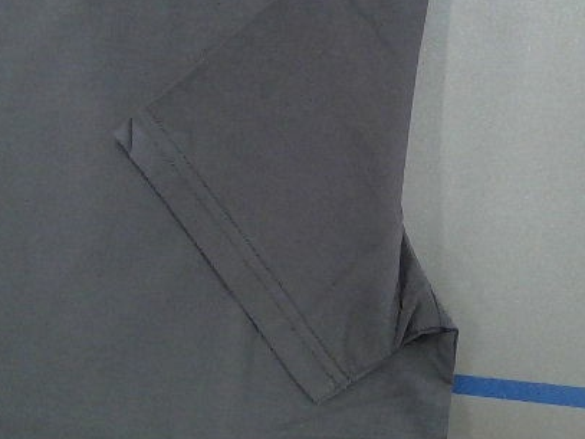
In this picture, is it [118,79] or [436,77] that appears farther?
[118,79]

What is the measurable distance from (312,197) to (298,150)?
0.025 meters

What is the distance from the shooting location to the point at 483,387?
32.6 cm

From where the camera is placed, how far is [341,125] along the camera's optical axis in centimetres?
33.1

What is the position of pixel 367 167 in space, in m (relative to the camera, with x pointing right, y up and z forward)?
(0.037, 0.026, 0.330)

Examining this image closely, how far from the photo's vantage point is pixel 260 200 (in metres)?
0.338

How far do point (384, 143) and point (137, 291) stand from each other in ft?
0.483

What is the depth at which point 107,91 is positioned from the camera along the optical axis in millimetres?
348

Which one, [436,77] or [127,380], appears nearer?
[436,77]

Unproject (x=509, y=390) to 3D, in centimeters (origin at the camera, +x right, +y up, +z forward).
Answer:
(10.6, -8.3, 32.4)

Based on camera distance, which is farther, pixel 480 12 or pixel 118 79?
pixel 118 79

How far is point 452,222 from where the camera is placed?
32.5 centimetres

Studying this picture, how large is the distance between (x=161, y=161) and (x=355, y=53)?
113mm

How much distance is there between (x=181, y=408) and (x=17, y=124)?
172 mm

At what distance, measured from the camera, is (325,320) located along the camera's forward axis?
33.5cm

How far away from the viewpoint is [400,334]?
1.075ft

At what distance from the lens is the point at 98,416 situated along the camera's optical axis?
352 millimetres

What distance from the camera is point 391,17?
325mm

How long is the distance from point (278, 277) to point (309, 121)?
0.080 metres

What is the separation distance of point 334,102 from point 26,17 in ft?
0.557

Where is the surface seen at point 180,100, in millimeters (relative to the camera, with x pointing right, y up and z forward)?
(-58, 62, 342)
